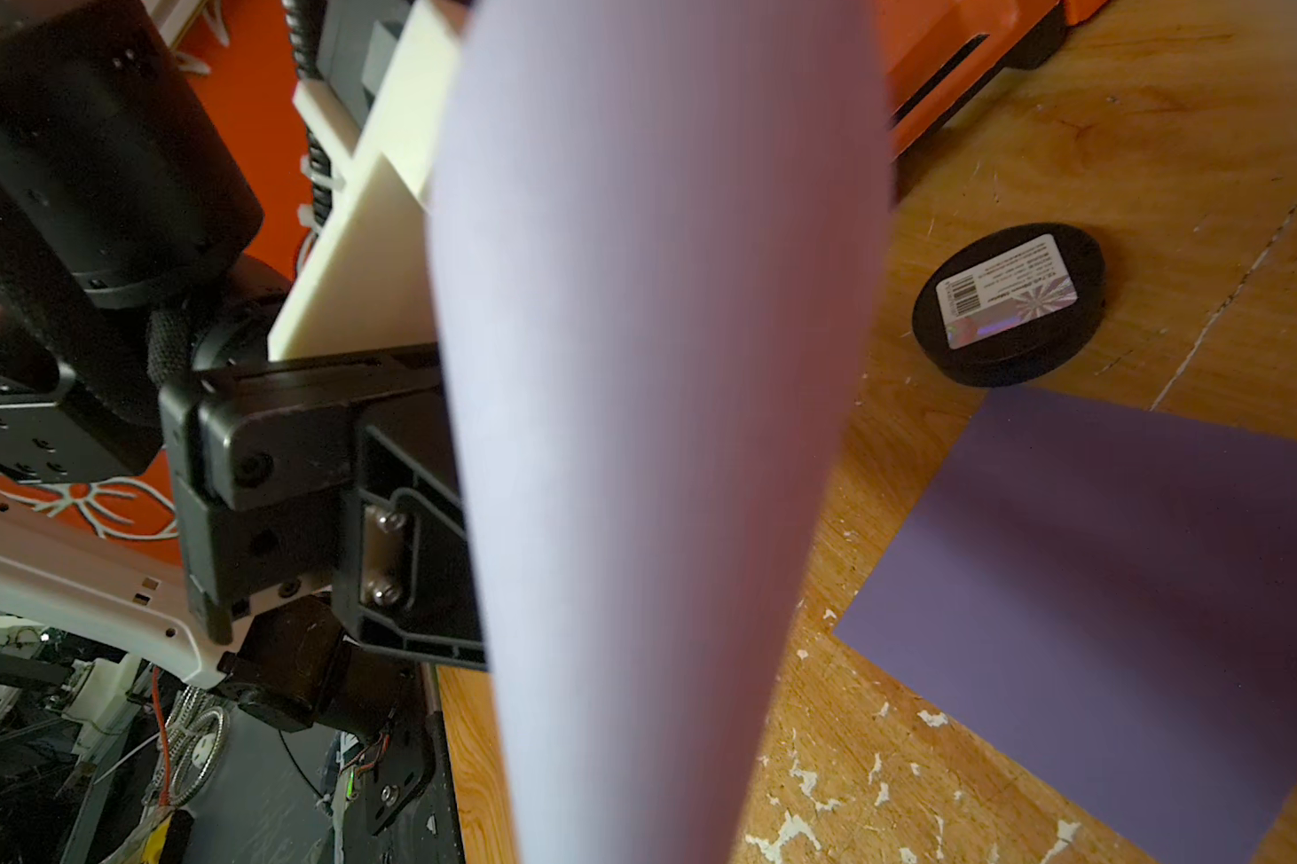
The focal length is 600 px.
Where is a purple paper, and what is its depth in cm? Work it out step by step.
Position in the image: (1136, 592)
Opposite edges: (1027, 768), (1246, 432)
Span in pixels = sqrt((1246 - 1027)^2 + (768 - 432)^2) = 401 px
True span: about 14.5 cm
Distance = focal length * true span / span in pixels = 600 * 14.5 / 401 = 21.7 cm
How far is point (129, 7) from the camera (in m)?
0.15
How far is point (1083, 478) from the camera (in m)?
0.26
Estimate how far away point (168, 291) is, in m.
0.18
